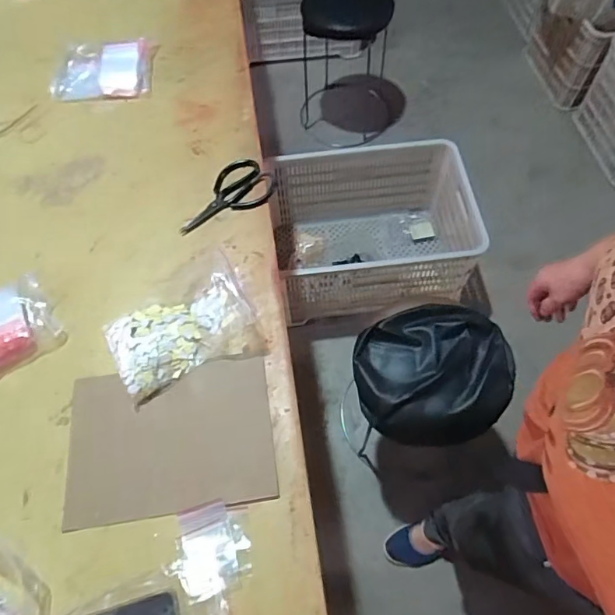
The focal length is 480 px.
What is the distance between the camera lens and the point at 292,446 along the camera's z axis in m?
0.65

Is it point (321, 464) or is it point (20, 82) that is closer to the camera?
point (20, 82)

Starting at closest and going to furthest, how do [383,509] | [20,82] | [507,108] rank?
[20,82], [383,509], [507,108]

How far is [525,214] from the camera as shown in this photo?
1733 mm

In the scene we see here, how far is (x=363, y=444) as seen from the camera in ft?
4.60

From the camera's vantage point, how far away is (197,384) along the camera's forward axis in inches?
27.63

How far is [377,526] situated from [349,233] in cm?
93.4

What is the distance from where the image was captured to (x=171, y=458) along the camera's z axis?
665 millimetres

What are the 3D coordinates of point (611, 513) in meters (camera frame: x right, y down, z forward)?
(0.175, 0.119, 0.279)

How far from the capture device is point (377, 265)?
1294mm

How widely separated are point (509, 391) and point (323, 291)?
622 millimetres

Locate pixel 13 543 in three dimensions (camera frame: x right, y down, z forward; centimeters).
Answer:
(-37.0, 29.8, 61.0)

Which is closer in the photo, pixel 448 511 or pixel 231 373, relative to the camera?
pixel 231 373

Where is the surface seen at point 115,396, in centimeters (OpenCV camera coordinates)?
(-27.9, 13.0, 70.5)

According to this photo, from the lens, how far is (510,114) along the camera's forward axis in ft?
6.47

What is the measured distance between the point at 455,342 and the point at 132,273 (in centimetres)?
62.5

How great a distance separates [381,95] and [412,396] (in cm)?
155.9

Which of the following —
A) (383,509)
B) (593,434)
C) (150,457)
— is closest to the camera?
(593,434)

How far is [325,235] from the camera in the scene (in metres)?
1.68

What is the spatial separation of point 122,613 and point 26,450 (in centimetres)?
25.5

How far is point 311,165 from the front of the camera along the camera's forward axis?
153.0 centimetres

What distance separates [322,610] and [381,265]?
2.885 ft
